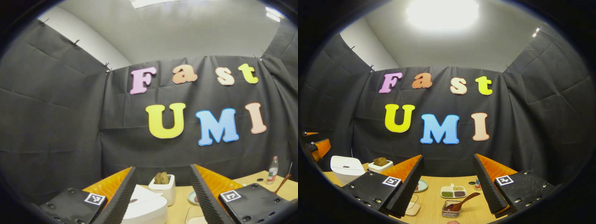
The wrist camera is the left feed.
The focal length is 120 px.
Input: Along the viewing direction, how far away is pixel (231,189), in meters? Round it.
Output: 0.06 m
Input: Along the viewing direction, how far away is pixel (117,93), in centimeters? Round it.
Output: 131 cm
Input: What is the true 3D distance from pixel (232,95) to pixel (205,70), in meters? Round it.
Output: 0.40 m
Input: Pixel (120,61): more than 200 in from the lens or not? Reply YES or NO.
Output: NO
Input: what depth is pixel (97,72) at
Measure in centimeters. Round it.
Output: 132 cm
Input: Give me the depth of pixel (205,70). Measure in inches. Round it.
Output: 41 in
